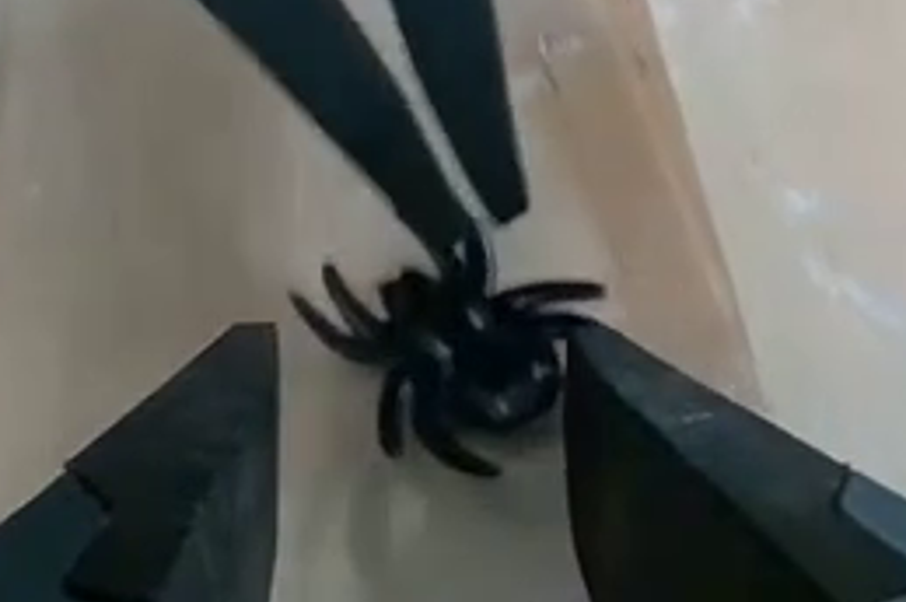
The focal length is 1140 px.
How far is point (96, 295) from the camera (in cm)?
13.7
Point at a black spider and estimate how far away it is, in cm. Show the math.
Location: (463, 344)
Opposite edges: (383, 449), (470, 238)
Size in the image = sqrt((470 - 383)^2 + (449 - 238)^2) = 228 px
Actual size: about 2.3 cm
Distance from the camera = focal length * actual size / size in the image = 1140 * 2.3 / 228 = 11.5 cm
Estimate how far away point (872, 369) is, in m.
0.104
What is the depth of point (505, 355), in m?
0.113
